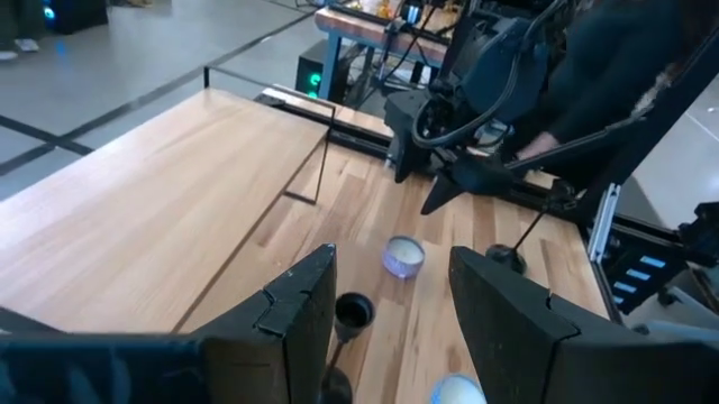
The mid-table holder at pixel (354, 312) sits 0.19 metres from the gripper's fingertips.
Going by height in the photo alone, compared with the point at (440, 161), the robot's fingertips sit lower.
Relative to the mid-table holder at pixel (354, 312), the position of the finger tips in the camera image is higher.
